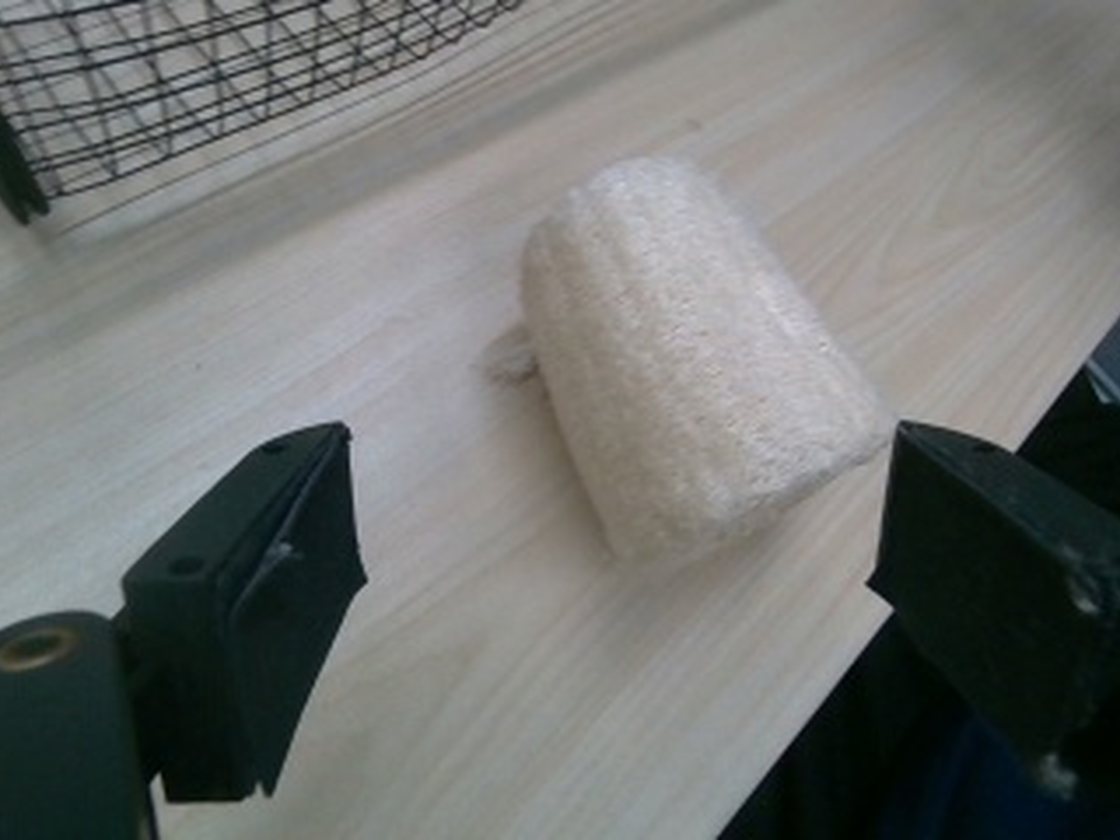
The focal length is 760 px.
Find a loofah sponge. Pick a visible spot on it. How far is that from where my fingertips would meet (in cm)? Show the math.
Where the fingertips would meet: at (615, 463), depth ≈ 11.2 cm
Loofah sponge: at (719, 407), depth ≈ 14.3 cm
Forward = object depth − fingertip depth = 14.3 − 11.2 = 3.1 cm
Right of the fingertips ≈ 2.2 cm
Down from the fingertips ≈ -0.9 cm
Straight-line distance = √(forward² + right² + down²) = √(3.1² + 2.2² + (-0.9)²) = 3.9 cm
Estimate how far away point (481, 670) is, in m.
0.170
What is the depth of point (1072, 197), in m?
0.306
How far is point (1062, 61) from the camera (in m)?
0.341
